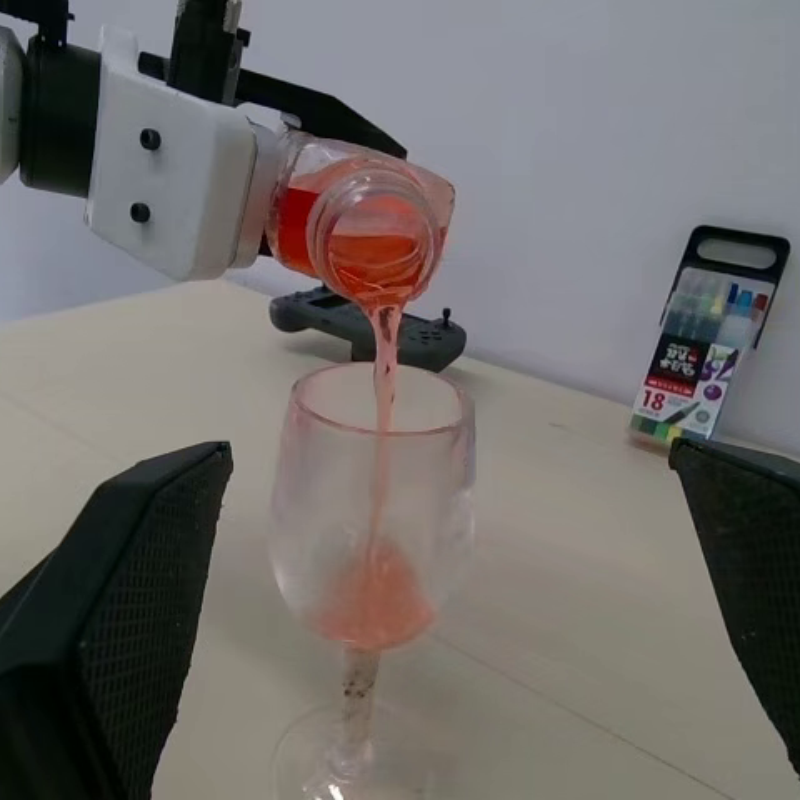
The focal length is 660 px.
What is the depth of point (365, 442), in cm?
19.6
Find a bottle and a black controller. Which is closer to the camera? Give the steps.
Bottle: at (359, 217), depth ≈ 20.0 cm
Black controller: at (430, 345), depth ≈ 60.2 cm
Compare the depths: 20.0 < 60.2
Closer: bottle
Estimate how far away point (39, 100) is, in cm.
20.9
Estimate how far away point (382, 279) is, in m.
0.208
